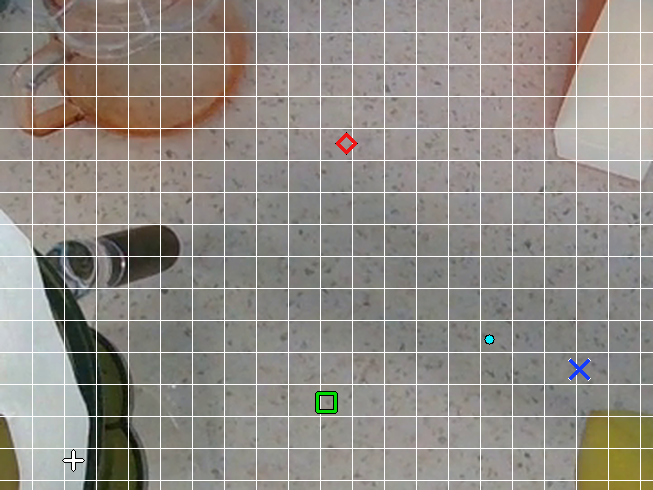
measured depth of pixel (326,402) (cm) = 33.2
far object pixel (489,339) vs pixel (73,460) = pixel (489,339)
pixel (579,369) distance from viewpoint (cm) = 34.3
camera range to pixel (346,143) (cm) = 37.6
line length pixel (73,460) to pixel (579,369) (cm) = 26.3
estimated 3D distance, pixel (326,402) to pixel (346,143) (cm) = 13.4
